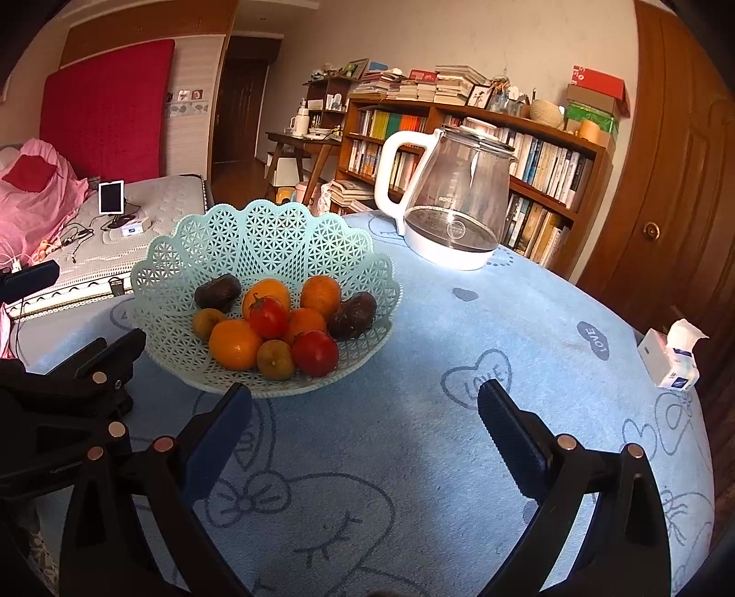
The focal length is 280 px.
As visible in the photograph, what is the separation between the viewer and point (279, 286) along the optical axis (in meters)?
0.213

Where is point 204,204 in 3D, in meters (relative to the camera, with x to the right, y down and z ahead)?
(-0.962, -0.587, 1.429)

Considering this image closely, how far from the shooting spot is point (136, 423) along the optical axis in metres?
0.126

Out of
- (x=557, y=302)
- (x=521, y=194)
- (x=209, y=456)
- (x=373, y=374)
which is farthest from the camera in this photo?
(x=521, y=194)

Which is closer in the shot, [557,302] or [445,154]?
[445,154]

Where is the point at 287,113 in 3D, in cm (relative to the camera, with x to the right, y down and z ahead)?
(-110.6, -270.3, 328.6)

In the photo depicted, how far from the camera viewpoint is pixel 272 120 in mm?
3788

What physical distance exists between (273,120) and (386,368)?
4.889 meters

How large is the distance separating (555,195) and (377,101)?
1.161 m

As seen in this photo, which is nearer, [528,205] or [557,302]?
[557,302]

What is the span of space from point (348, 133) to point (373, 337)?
1952 mm

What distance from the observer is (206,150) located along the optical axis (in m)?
2.815

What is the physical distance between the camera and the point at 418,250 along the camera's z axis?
385 millimetres

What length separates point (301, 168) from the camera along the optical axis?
281.7cm

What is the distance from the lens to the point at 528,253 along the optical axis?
96.3 centimetres

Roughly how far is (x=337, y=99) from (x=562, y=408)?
2.523 m

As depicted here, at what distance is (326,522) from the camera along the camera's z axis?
11.8 cm

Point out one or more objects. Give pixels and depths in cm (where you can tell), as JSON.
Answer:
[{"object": "glass kettle", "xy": [455, 207]}, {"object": "pale turquoise lattice basket", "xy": [280, 234], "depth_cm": 28.3}, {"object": "tissue pack", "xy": [671, 356]}]
